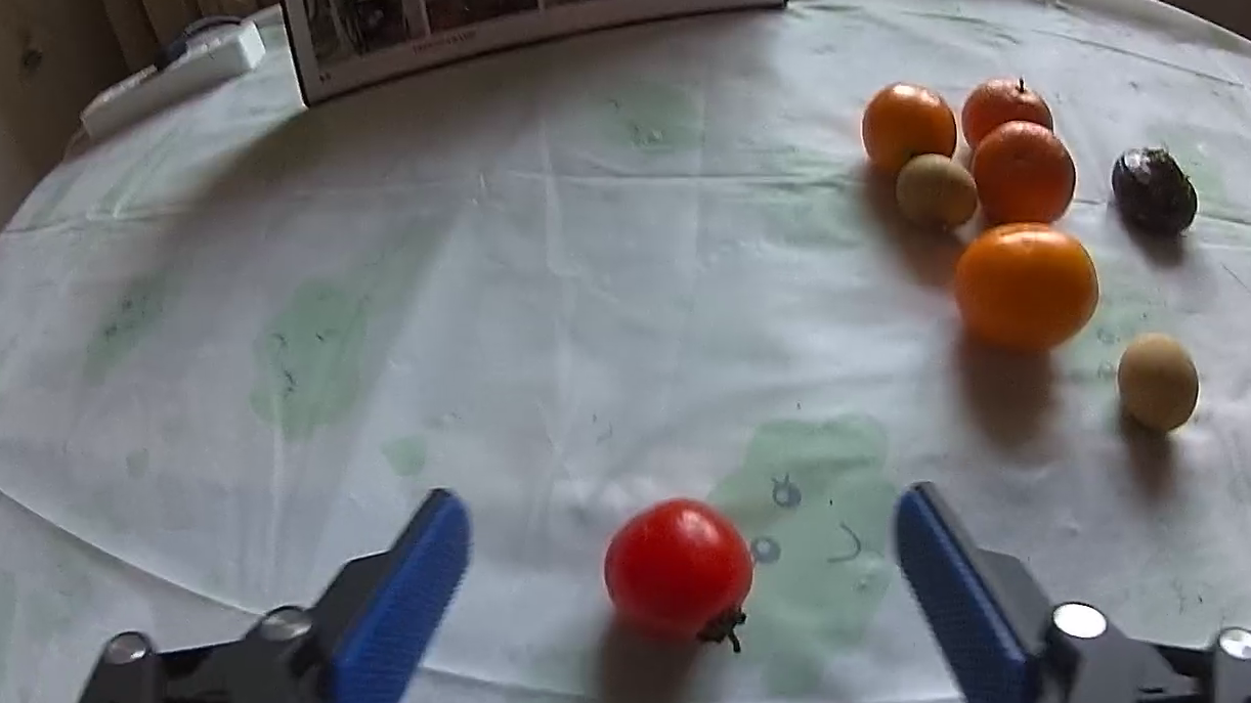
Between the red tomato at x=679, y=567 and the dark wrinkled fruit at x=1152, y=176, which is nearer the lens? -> The red tomato
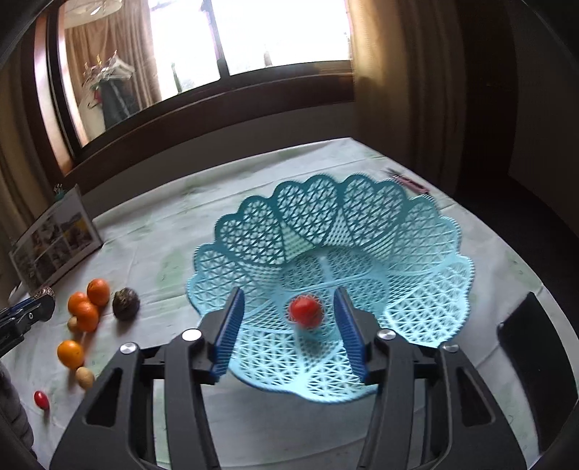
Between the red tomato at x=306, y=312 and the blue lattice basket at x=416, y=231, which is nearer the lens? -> The red tomato
